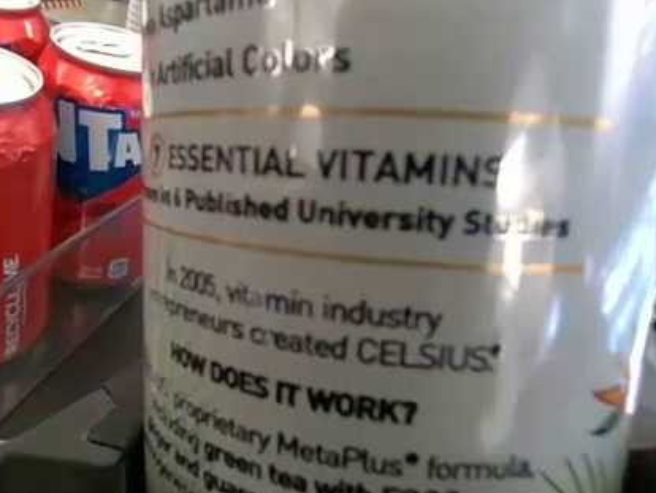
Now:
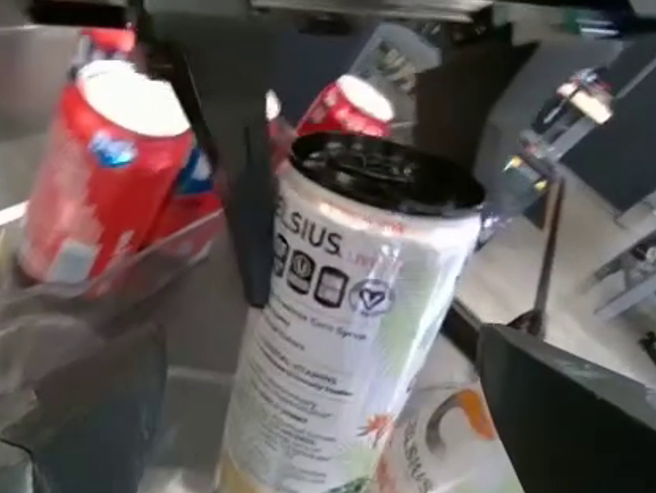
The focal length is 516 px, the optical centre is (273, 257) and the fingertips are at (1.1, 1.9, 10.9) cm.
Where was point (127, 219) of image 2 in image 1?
[0, 243]
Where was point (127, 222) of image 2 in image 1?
[2, 248]
